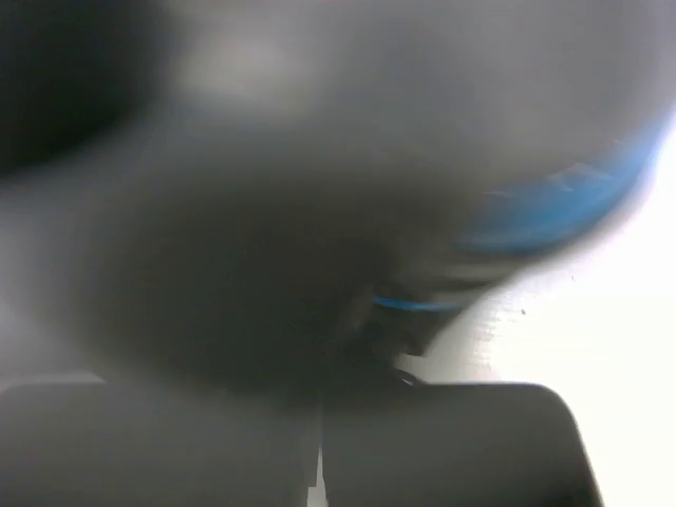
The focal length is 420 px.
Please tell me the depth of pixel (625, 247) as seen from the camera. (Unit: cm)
25.7 cm
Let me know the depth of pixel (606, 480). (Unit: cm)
21.1 cm
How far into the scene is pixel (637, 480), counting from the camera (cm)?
21.0 cm
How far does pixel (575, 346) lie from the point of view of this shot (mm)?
237 mm
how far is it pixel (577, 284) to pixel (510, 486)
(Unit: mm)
257 mm
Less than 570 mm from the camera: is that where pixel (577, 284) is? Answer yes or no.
yes
